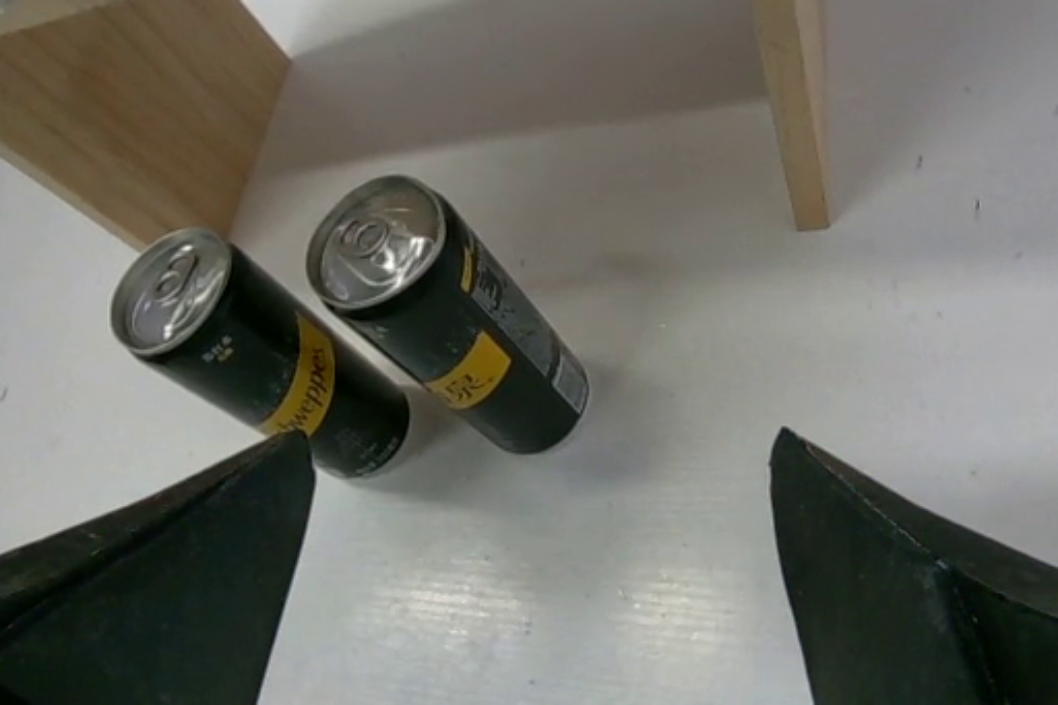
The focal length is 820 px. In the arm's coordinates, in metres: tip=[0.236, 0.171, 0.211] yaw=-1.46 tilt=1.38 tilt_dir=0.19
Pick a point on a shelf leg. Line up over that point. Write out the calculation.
Shelf leg: pixel (775, 32)
Going straight down, the gripper lands at: (758, 631)
Offset right in the picture ≈ 0.050 m
Offset up in the picture ≈ 0.182 m
Picture right, in the arm's axes = (cos(yaw), sin(yaw)) = (cos(-1.46), sin(-1.46)) = (0.111, -0.994)
Picture up, in the arm's axes = (-sin(yaw), cos(yaw)) = (0.994, 0.111)
Move = offset right × picture right + offset up × picture up = 0.050 × (0.111, -0.994) + 0.182 × (0.994, 0.111) = (0.186, -0.029) m
Target = tip + move = (0.236, 0.171) + (0.186, -0.029) = (0.422, 0.142) m
Distance to move = √(0.186² + (-0.029)²) = 0.188 m
Lined up before moving (within 0.02 m)? 0.188 ≥ 0.02, so no
